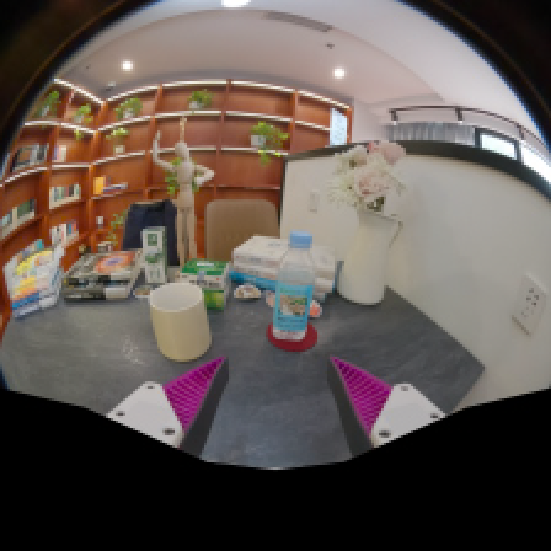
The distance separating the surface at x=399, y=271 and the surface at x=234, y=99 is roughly 2516mm.
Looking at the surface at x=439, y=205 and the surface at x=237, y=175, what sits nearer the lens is the surface at x=439, y=205.
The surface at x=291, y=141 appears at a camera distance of 2074mm.
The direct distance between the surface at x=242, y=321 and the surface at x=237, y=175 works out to 2221mm.
